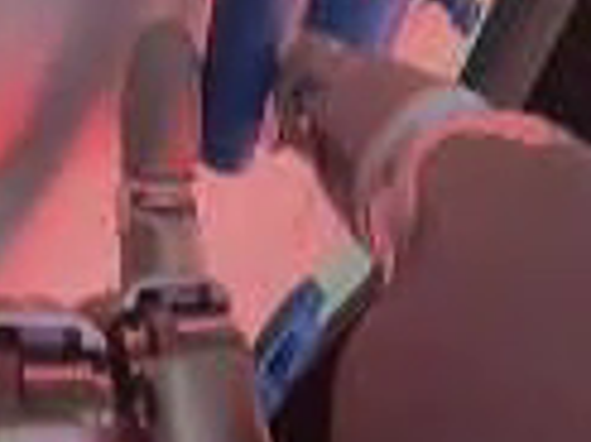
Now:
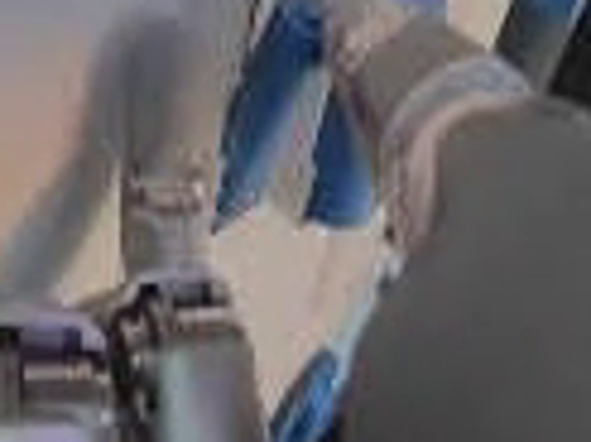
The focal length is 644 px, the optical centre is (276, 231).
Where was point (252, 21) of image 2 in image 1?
out of view
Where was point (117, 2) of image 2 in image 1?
out of view
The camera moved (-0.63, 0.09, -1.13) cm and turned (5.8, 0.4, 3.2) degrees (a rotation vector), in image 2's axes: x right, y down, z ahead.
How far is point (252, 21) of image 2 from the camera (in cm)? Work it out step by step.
In image 1: out of view, so can't triangulate
Estimated depth: about 13.2 cm
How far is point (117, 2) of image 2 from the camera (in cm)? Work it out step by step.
In image 1: out of view, so can't triangulate
Estimated depth: about 11.6 cm
